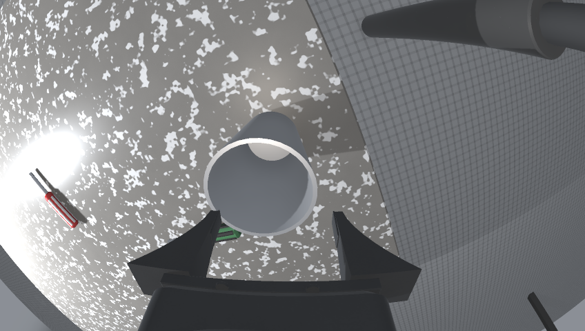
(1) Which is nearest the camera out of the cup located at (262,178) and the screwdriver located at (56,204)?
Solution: the cup
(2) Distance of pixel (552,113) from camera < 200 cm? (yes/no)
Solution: yes
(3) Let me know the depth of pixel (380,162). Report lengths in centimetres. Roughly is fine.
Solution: 118 cm
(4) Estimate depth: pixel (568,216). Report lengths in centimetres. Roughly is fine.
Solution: 137 cm
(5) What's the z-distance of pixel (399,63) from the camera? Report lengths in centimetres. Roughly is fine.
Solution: 98 cm
